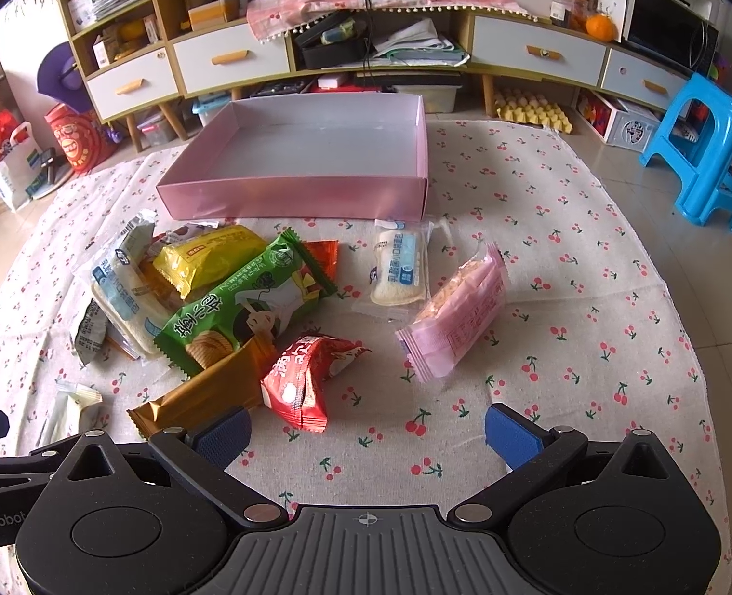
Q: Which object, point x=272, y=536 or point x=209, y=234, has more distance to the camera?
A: Point x=209, y=234.
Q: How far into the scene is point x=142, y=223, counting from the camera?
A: 24.2 cm.
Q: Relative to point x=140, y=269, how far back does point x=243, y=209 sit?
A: 6.2 cm.
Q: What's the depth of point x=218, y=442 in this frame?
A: 9.7 cm.
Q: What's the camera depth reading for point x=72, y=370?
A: 22.5 cm.
